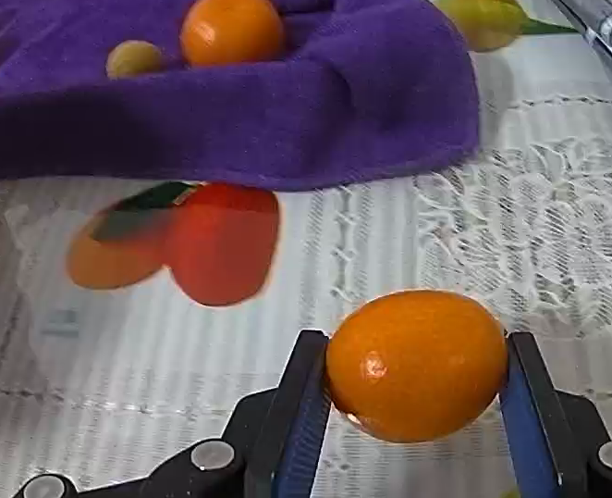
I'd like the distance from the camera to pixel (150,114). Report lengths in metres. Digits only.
0.199

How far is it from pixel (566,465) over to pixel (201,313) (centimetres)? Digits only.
12.7

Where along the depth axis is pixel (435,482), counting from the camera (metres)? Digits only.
0.133

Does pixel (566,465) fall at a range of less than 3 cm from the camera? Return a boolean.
False

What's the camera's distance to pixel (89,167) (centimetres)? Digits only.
22.0

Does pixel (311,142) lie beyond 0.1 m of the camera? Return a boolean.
True

